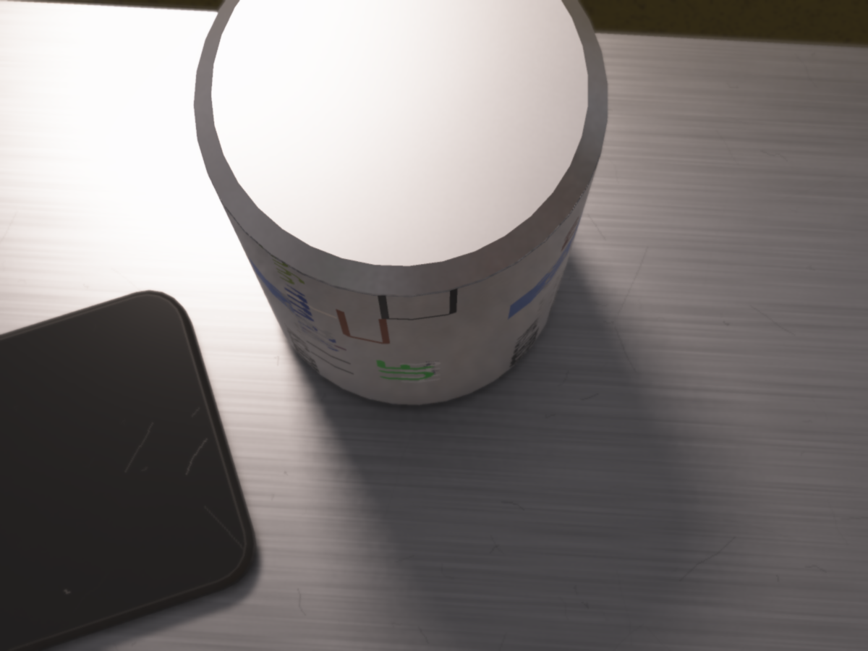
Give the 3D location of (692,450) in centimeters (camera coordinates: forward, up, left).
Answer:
(33.4, -3.1, -6.3)

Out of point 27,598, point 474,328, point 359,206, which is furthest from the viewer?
point 27,598

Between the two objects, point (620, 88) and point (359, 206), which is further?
point (620, 88)

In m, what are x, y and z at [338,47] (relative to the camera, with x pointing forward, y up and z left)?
(0.240, 0.049, 0.017)

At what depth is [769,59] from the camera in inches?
14.11

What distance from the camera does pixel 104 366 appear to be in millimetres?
331

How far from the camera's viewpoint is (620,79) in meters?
0.36

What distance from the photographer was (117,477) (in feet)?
1.06

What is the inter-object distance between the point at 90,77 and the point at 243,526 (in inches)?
5.00

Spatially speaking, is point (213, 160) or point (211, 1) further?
point (211, 1)

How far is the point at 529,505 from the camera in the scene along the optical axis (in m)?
0.33

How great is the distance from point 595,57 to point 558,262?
4.5 cm

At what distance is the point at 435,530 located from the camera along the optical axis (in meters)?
0.33

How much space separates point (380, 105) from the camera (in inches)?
9.36

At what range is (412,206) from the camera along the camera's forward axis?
233 millimetres

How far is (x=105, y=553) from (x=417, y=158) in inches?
5.50

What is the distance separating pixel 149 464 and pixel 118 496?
1.0cm
